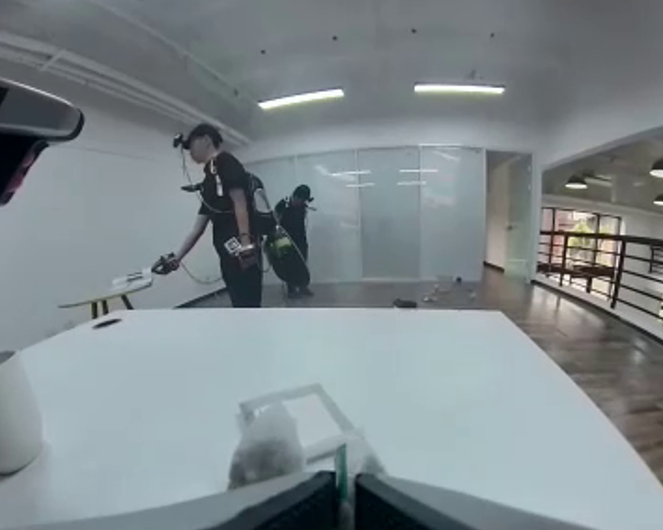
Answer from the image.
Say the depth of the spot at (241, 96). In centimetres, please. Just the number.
347.4
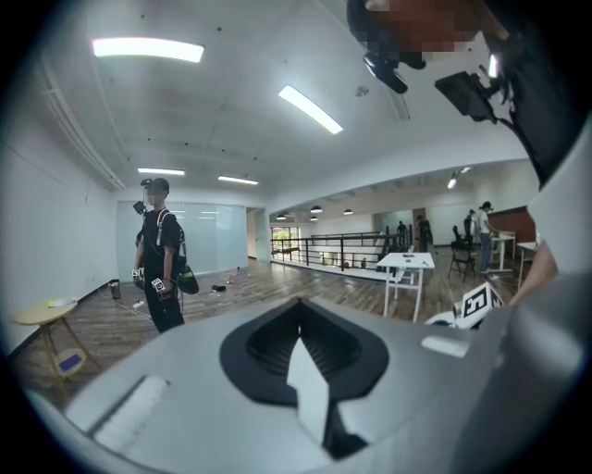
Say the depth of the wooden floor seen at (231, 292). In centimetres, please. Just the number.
244.4
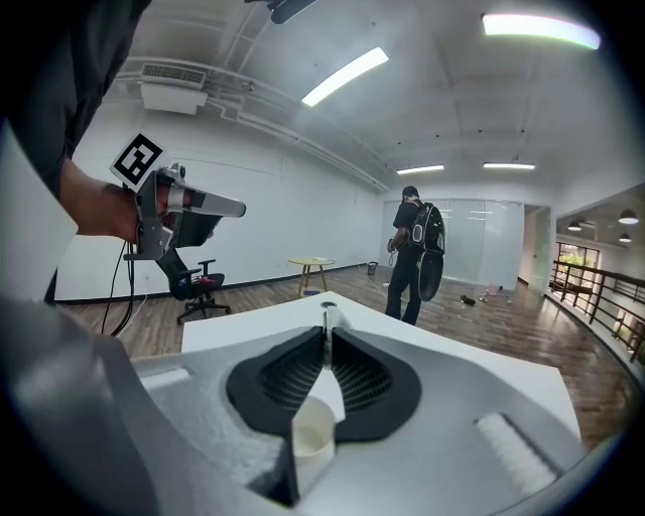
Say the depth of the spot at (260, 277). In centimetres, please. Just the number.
256.5
